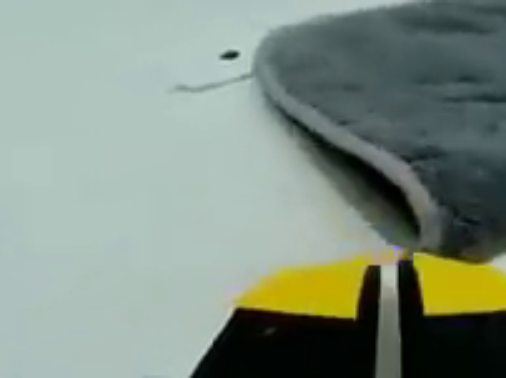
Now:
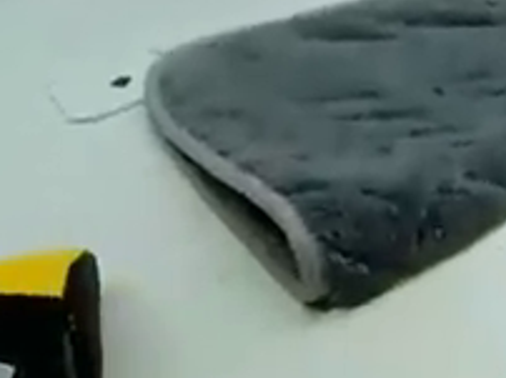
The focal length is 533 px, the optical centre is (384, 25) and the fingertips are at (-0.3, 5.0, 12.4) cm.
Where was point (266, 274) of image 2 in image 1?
[379, 235]
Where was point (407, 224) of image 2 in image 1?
out of view
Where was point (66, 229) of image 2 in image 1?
[182, 192]
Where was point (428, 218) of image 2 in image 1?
out of view
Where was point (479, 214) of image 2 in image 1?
out of view
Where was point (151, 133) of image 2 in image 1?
[263, 104]
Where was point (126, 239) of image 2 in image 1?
[243, 200]
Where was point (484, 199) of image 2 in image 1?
out of view
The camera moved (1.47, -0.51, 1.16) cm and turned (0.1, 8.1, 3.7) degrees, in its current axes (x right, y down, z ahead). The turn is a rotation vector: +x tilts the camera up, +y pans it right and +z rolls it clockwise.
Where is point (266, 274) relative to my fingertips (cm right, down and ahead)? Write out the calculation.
Match in image 1: (379, 235)
Lens distortion: too large to triangulate
Depth: about 13.0 cm
Right of the camera: about -3.2 cm
Down from the camera: about 6.7 cm
From the fingertips = (right, down, depth) - fingertips = (-3.2, 6.7, 13.0) - (-0.3, 5.0, 12.4) = (-2.9, 1.7, 0.6) cm
Would closing now pinch that exact spot? maybe
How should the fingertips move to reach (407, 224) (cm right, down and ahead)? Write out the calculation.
Match in image 1: out of view, so can't triangulate
Depth: about 13.1 cm
Right of the camera: about 0.6 cm
Down from the camera: about 5.1 cm
From the fingertips = (right, down, depth) - fingertips = (0.6, 5.1, 13.1) - (-0.3, 5.0, 12.4) = (0.9, 0.1, 0.7) cm
Would closing now pinch that exact spot? maybe
